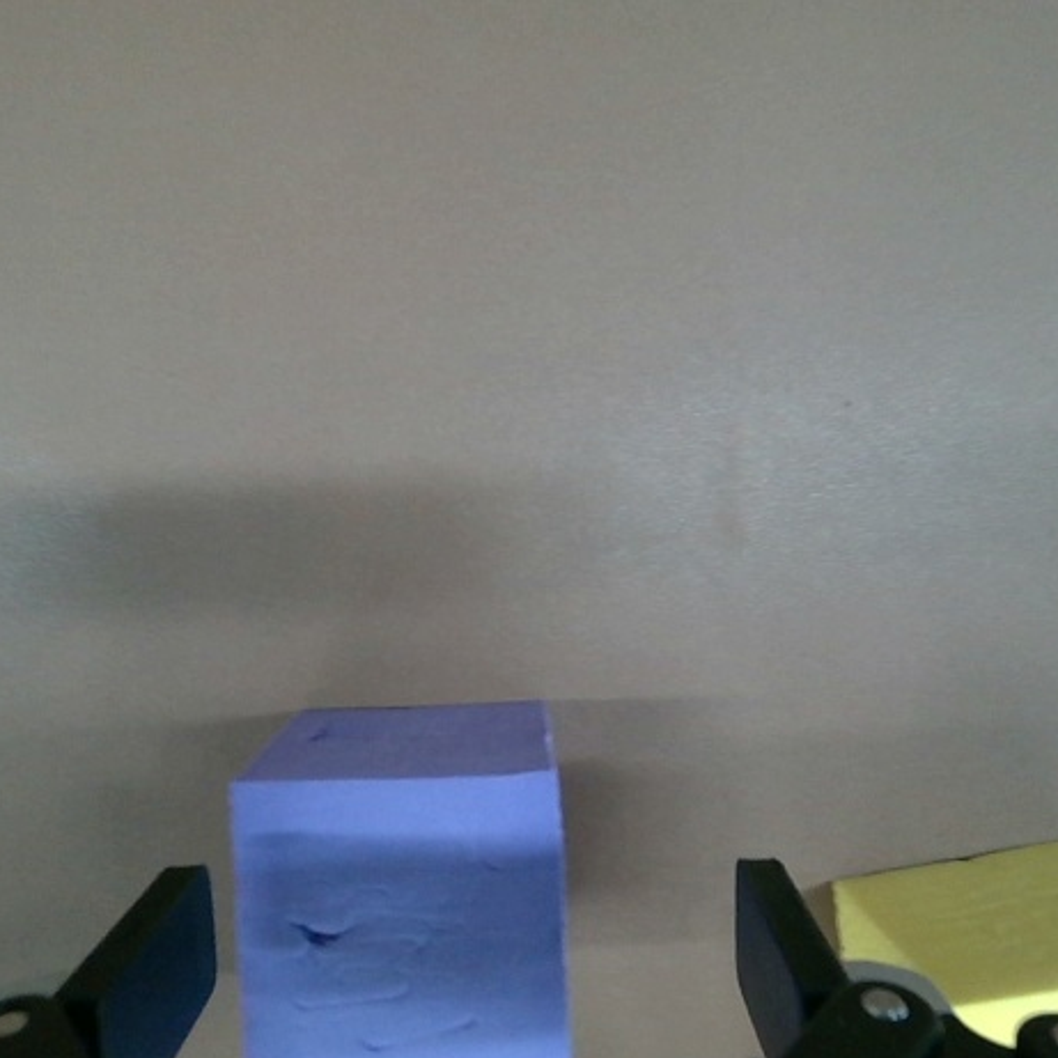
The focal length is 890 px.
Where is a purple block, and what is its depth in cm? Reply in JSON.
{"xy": [398, 831], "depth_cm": 15.6}
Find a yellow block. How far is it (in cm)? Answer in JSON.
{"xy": [1029, 930], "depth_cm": 19.0}
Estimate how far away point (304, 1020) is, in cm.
15.6
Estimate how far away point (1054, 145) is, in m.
0.215
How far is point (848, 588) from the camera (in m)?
0.219
